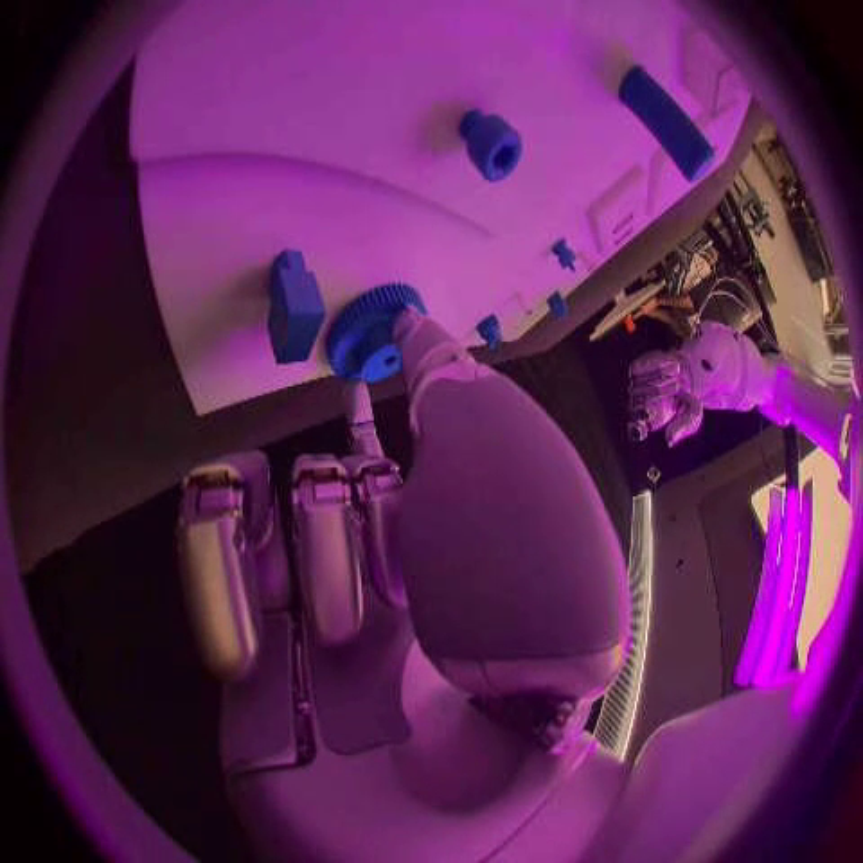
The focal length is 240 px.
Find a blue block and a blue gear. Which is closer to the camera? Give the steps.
Blue block: at (297, 313), depth: about 6.2 cm
Blue gear: at (360, 346), depth: about 11.8 cm
Compare the depths: 6.2 < 11.8
Answer: blue block
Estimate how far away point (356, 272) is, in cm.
9.3
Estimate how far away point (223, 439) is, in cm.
14.3
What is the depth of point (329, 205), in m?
0.06
